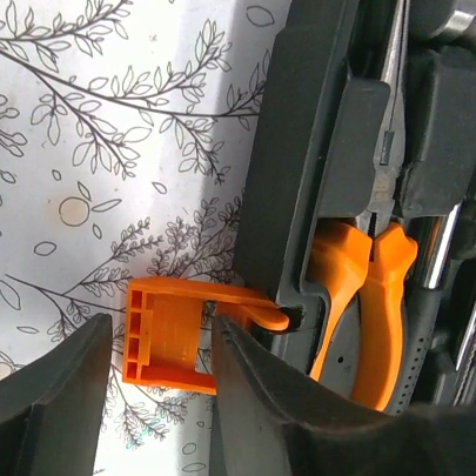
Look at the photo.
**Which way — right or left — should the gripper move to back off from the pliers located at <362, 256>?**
left

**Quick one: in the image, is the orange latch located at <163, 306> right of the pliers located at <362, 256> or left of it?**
left

